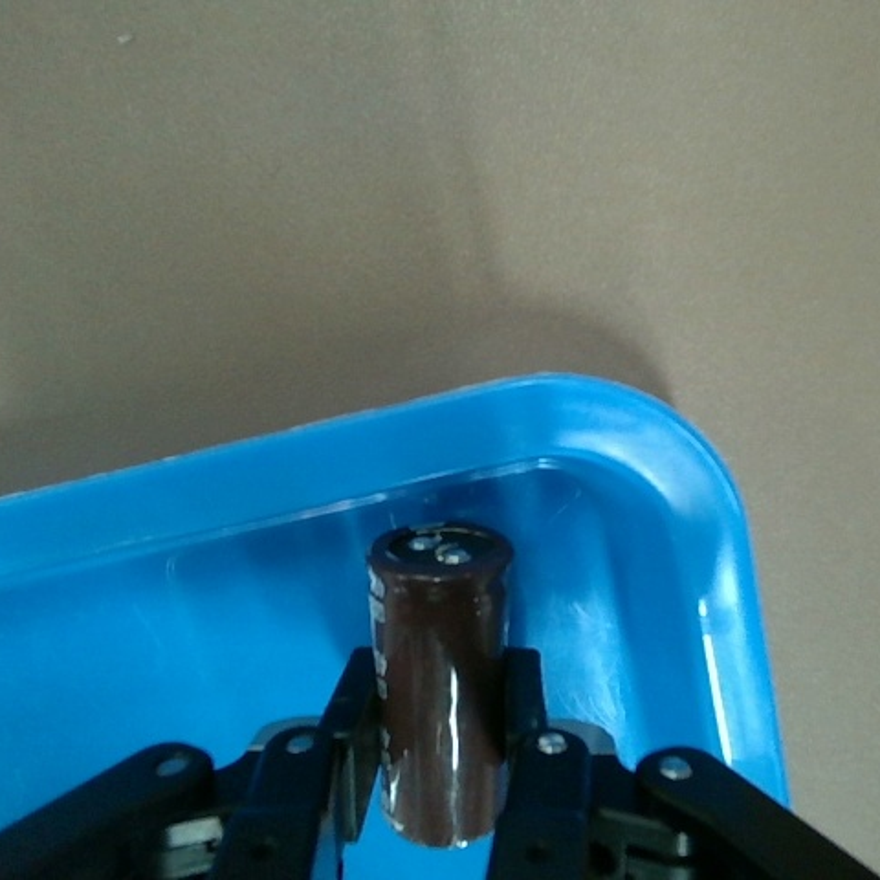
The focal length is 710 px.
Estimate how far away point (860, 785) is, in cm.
17.7
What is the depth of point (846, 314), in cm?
14.9
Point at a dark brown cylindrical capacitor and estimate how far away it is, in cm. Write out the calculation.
Pixel: (439, 594)
Opposite edges: (440, 525), (440, 846)
Span in the image = 846 − 525 = 321 px
Real span ≈ 6.5 cm
Depth = focal length × real span ÷ span in the image = 710 × 6.5 ÷ 321 = 14.4 cm
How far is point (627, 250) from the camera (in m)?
0.15
